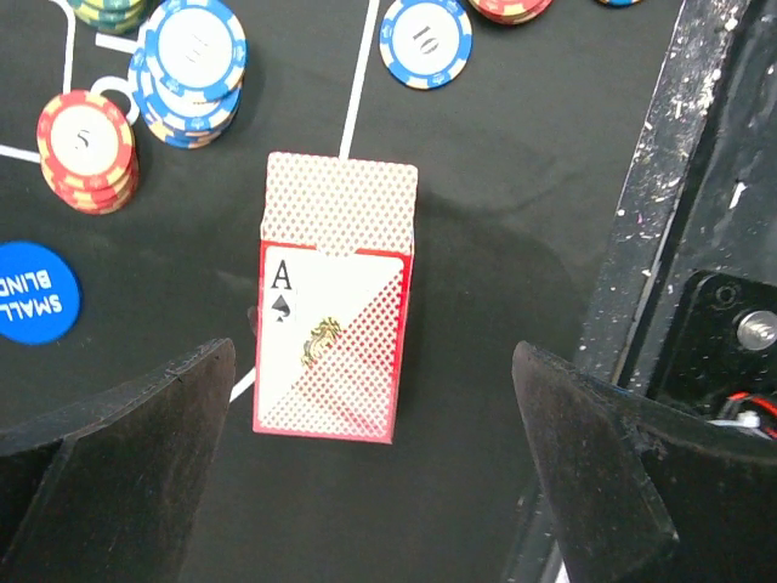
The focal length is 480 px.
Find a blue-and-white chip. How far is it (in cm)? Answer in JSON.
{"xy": [425, 33], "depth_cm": 20.3}
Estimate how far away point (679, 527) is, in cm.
6.9
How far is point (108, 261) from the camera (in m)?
0.225
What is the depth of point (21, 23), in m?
0.204
